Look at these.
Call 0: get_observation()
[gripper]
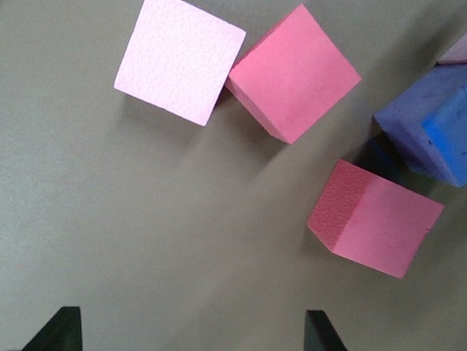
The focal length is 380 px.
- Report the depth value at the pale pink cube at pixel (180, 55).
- 21.7cm.
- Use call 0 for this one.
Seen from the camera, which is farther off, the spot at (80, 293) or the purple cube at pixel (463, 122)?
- The spot at (80, 293).
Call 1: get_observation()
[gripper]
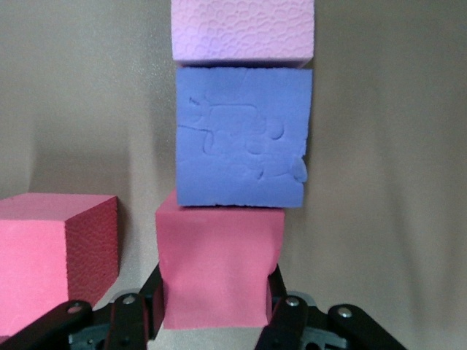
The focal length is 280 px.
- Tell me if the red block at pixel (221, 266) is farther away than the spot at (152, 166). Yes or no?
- No.
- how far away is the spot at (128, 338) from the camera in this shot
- 8.7cm.
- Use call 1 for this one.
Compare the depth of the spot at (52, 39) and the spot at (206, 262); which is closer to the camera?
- The spot at (206, 262).
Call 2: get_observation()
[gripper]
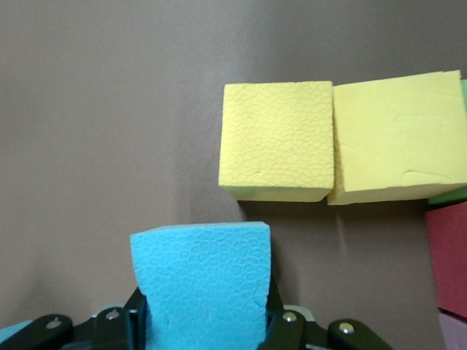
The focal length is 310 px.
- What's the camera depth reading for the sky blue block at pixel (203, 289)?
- 12.5cm.
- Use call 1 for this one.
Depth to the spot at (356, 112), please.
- 18.2cm.
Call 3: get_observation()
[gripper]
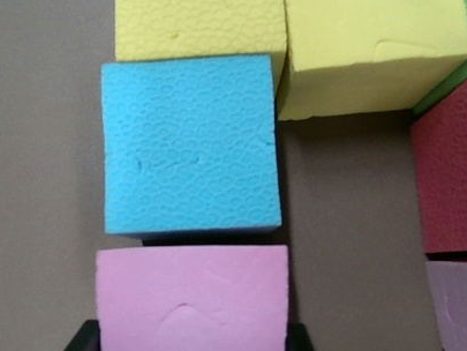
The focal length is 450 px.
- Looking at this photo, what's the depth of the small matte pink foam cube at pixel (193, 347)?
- 13.8cm.
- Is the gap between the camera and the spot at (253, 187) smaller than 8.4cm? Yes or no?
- No.
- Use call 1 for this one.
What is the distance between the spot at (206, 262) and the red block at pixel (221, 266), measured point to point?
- 0.7cm.
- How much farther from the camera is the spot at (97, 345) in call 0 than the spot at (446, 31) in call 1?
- 14.6cm.
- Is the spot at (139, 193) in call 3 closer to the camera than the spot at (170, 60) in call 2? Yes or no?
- Yes.
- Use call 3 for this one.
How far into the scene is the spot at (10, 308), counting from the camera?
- 19.9cm.
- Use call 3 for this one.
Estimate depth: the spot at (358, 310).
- 19.8cm.
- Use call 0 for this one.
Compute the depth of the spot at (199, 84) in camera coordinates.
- 22.2cm.
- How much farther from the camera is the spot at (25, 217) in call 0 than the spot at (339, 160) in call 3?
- 7.8cm.
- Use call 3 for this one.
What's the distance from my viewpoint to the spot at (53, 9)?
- 22.7cm.
